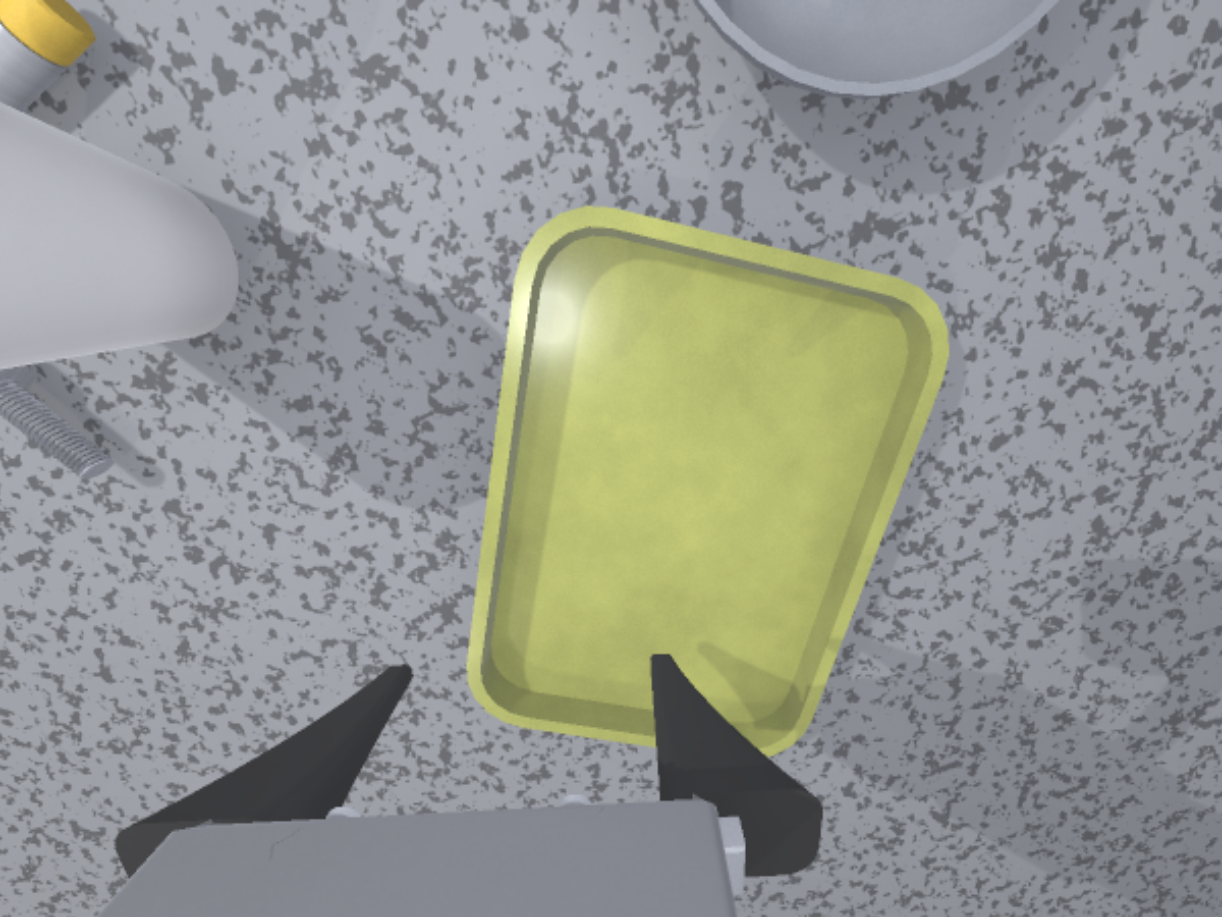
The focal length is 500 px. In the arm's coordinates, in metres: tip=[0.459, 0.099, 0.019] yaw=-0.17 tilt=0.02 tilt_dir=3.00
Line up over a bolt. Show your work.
Bolt: pixel (45, 424)
Going straight down, the gripper lands at: (574, 527)
Error right in the picture ≈ -0.195 m
Error up in the picture ≈ 0.053 m
Picture right, in the arm's axes = (cos(yaw), sin(yaw)) = (cos(-0.17), sin(-0.17)) = (0.986, -0.169)
Picture up, in the arm's axes = (-sin(yaw), cos(yaw)) = (0.169, 0.986)
Move = error right × picture right + error up × picture up = -0.195 × (0.986, -0.169) + 0.053 × (0.169, 0.986) = (-0.183, 0.085) m
Goal = tip + move = (0.459, 0.099) + (-0.183, 0.085) = (0.276, 0.184) m
Length of the move = √((-0.183)² + 0.085²) = 0.202 m
Lined up to begin with (within 0.02 m)? 0.202 ≥ 0.02, so no
